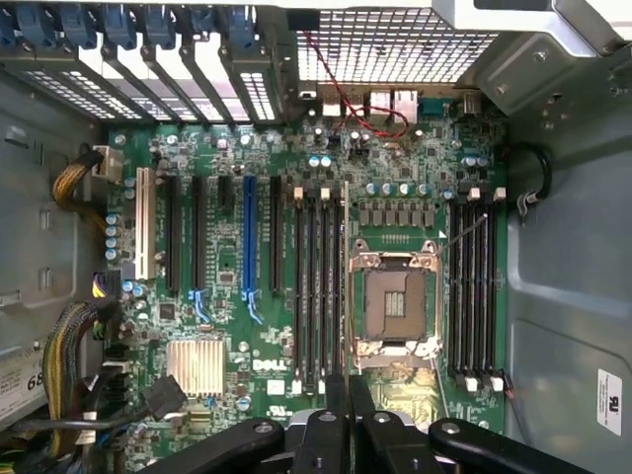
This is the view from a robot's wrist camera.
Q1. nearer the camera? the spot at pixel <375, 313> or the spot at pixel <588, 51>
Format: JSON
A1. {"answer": "spot at pixel <588, 51>"}

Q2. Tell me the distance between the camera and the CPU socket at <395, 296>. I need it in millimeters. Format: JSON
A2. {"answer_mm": 312}

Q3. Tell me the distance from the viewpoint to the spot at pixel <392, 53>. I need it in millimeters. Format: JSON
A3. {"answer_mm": 233}

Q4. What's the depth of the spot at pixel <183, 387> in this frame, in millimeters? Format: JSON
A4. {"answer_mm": 302}

